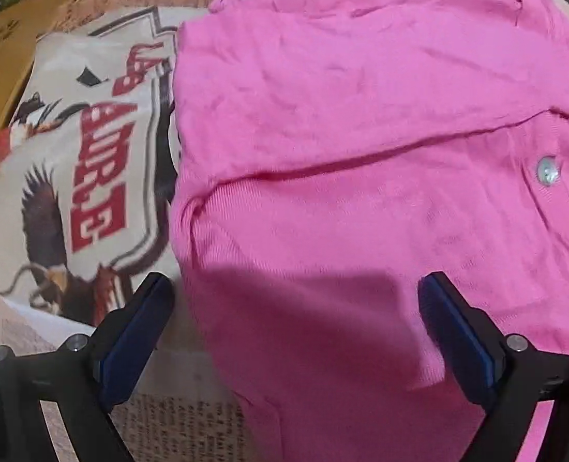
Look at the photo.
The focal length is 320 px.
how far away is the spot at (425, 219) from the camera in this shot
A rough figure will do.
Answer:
Roughly 11 cm.
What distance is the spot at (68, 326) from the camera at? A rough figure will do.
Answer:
It's roughly 12 cm from the lens.
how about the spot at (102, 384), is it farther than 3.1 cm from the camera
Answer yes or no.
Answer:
yes
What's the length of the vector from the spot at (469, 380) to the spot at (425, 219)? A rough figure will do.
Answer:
About 6 cm, straight-line.
